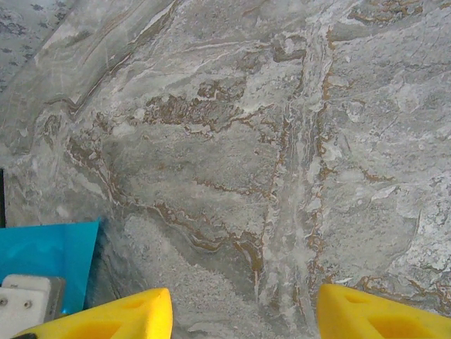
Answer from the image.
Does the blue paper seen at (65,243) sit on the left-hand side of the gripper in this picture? yep
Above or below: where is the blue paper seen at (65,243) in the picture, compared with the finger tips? above
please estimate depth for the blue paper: 33.2 cm
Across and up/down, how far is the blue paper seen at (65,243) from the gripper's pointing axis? 19.5 cm to the left, then 12.7 cm down
